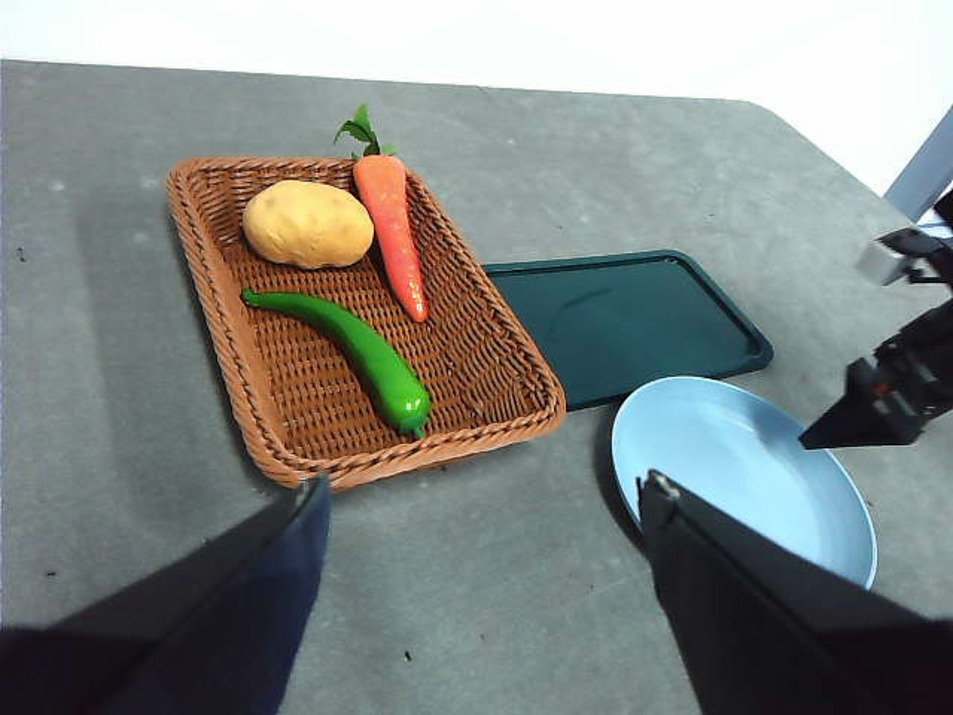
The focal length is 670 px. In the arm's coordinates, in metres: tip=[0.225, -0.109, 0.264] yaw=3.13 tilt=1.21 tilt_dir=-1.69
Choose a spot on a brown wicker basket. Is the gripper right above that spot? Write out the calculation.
Brown wicker basket: pixel (306, 416)
Where the gripper would land: below the image
Error right in the image ≈ -0.056 m
Error up in the image ≈ 0.217 m
Image right, in the arm's axes = (cos(yaw), sin(yaw)) = (cos(3.13), sin(3.13)) = (-1.000, 0.012)
Image up, in the arm's axes = (-sin(yaw), cos(yaw)) = (-0.012, -1.000)
Move = error right · image right + error up · image up = -0.056 · (-1.000, 0.012) + 0.217 · (-0.012, -1.000) = (0.053, -0.218) m
New position = tip + move = (0.225, -0.109) + (0.053, -0.218) = (0.278, -0.327) m
Distance to move = √(0.053² + (-0.218)²) = 0.224 m
Lined up (within 0.02 m)? 0.224 ≥ 0.02, so no
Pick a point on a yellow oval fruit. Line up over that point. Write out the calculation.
Yellow oval fruit: pixel (308, 224)
Where the gripper would land: below the image
Error right in the image ≈ -0.083 m
Error up in the image ≈ 0.346 m
Image right, in the arm's axes = (cos(yaw), sin(yaw)) = (cos(3.13), sin(3.13)) = (-1.000, 0.012)
Image up, in the arm's axes = (-sin(yaw), cos(yaw)) = (-0.012, -1.000)
Move = error right · image right + error up · image up = -0.083 · (-1.000, 0.012) + 0.346 · (-0.012, -1.000) = (0.079, -0.347) m
New position = tip + move = (0.225, -0.109) + (0.079, -0.347) = (0.304, -0.456) m
Distance to move = √(0.079² + (-0.347)²) = 0.356 m
Lined up before the move (within 0.02 m)? 0.356 ≥ 0.02, so no
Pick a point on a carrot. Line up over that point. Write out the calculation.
Carrot: pixel (378, 170)
Where the gripper would land: below the image
Error right in the image ≈ -0.044 m
Error up in the image ≈ 0.412 m
Image right, in the arm's axes = (cos(yaw), sin(yaw)) = (cos(3.13), sin(3.13)) = (-1.000, 0.012)
Image up, in the arm's axes = (-sin(yaw), cos(yaw)) = (-0.012, -1.000)
Move = error right · image right + error up · image up = -0.044 · (-1.000, 0.012) + 0.412 · (-0.012, -1.000) = (0.039, -0.413) m
New position = tip + move = (0.225, -0.109) + (0.039, -0.413) = (0.264, -0.522) m
Distance to move = √(0.039² + (-0.413)²) = 0.415 m
Lined up before the move (within 0.02 m)? 0.415 ≥ 0.02, so no
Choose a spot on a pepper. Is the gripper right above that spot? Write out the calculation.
Pepper: pixel (398, 395)
Where the gripper would land: below the image
Error right in the image ≈ -0.003 m
Error up in the image ≈ 0.223 m
Image right, in the arm's axes = (cos(yaw), sin(yaw)) = (cos(3.13), sin(3.13)) = (-1.000, 0.012)
Image up, in the arm's axes = (-sin(yaw), cos(yaw)) = (-0.012, -1.000)
Move = error right · image right + error up · image up = -0.003 · (-1.000, 0.012) + 0.223 · (-0.012, -1.000) = (0.000, -0.223) m
New position = tip + move = (0.225, -0.109) + (0.000, -0.223) = (0.225, -0.332) m
Distance to move = √(0.000² + (-0.223)²) = 0.223 m
Lined up (within 0.02 m)? 0.223 ≥ 0.02, so no
